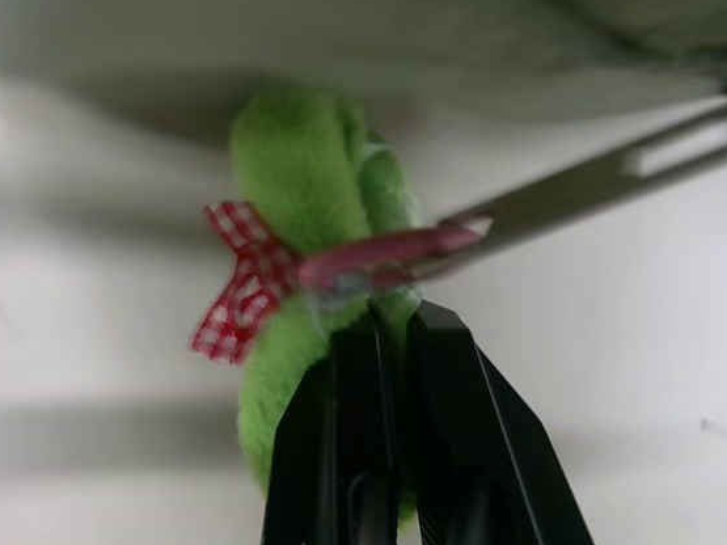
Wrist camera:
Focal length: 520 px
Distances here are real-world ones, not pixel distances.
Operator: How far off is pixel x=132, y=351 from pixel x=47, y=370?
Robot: 1.5 cm
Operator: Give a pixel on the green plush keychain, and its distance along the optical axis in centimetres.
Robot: x=316, y=187, 8.8 cm
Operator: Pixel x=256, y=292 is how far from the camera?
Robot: 9.0 cm
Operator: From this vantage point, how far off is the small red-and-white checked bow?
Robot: 9.1 cm
